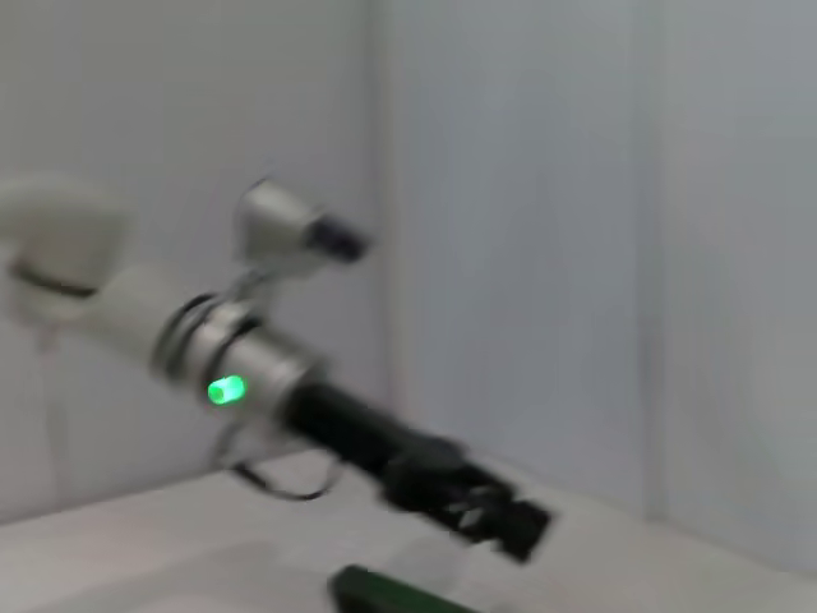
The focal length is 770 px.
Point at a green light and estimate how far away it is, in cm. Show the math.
Location: (227, 390)
Edge pixels: (208, 396), (245, 384)
Apparent span = √((245 - 208)² + (396 - 384)²) = 39 px
True span ≈ 2.3 cm
Depth = focal length · true span / apparent span = 770 · 2.3 / 39 = 45.4 cm
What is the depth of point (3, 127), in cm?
69.9
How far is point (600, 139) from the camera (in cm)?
61.4
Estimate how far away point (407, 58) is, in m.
0.831
